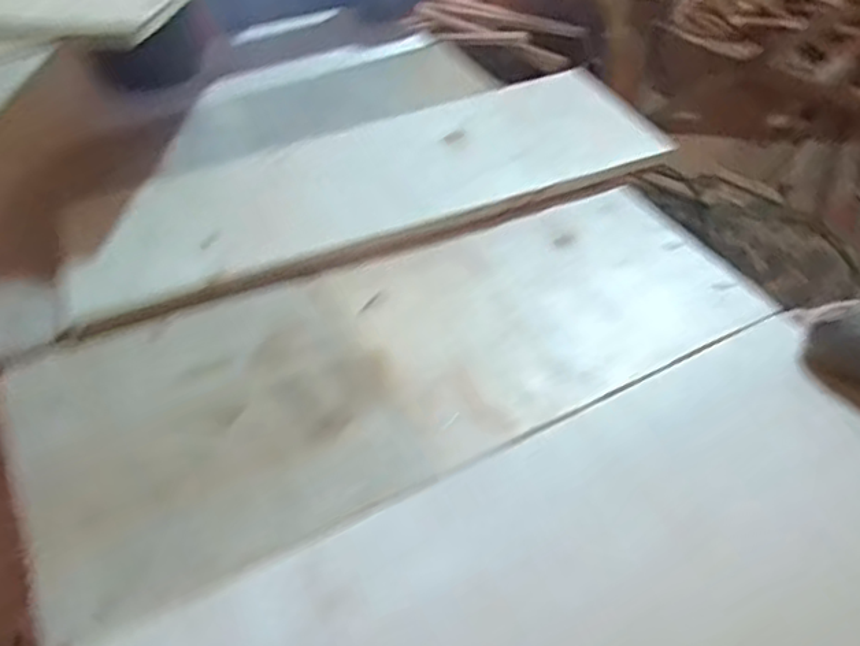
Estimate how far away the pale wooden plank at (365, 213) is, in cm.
35.4
